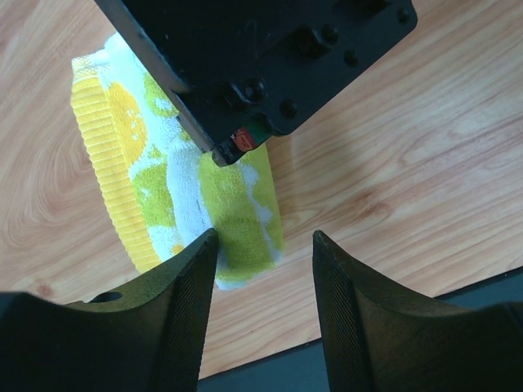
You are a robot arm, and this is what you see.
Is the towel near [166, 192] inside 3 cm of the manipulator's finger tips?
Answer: No.
